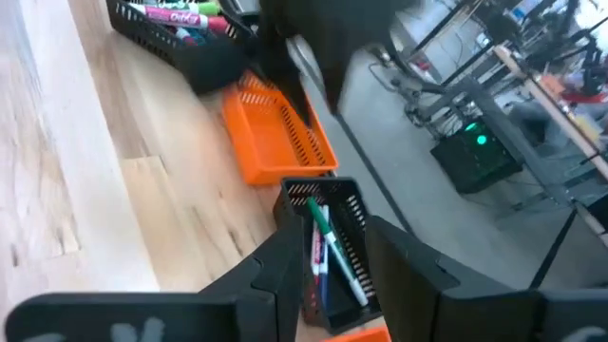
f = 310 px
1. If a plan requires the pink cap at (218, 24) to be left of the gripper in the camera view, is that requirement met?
yes
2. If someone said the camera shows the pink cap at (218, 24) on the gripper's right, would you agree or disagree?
disagree
